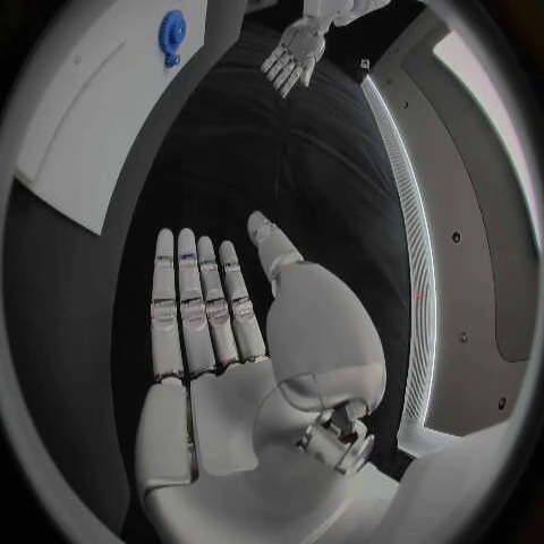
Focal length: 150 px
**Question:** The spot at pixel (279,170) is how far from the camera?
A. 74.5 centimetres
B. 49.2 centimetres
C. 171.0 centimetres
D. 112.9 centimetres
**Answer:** A.

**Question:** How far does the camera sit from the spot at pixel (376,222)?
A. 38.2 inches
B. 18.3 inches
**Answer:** A.

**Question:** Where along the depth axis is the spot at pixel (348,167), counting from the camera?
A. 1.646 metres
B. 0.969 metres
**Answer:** B.

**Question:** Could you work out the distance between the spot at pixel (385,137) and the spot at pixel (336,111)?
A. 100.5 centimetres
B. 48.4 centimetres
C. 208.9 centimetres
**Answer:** A.

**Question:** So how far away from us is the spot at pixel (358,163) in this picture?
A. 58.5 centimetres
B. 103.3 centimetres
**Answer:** B.

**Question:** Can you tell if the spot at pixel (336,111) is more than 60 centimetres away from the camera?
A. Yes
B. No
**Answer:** A.

